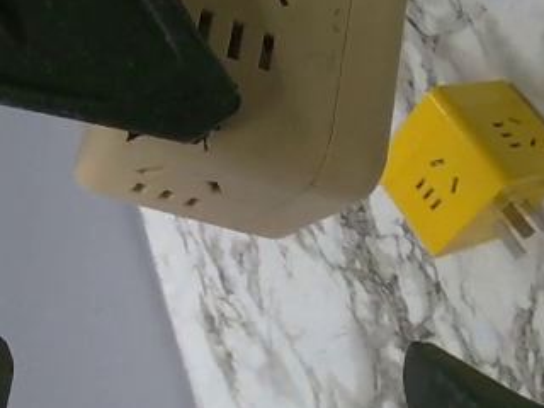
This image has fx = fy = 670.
**Would it be false to say the yellow cube adapter near (478, 160) is to the left of the beige cube plug adapter near (296, 4) from the camera's view?
(1) no
(2) yes**
2

**If this shot were printed on clear film and looked at from the back, would the beige cube plug adapter near (296, 4) appear on the right or left of the yellow cube adapter near (478, 160)?
(1) left
(2) right**
2

